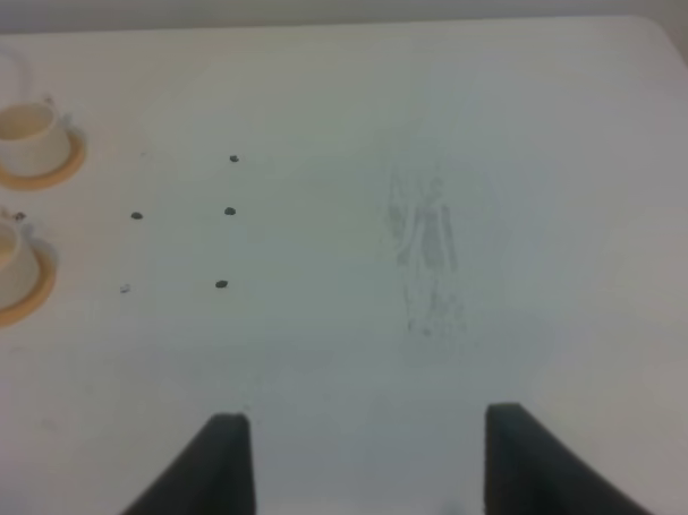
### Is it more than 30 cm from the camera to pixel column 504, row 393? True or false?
True.

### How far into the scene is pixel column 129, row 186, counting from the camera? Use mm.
513 mm.

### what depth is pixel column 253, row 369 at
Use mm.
399 mm.

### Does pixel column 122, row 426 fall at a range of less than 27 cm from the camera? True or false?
False.

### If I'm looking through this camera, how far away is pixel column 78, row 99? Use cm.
59.3 cm.

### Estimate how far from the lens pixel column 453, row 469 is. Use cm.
35.4 cm.

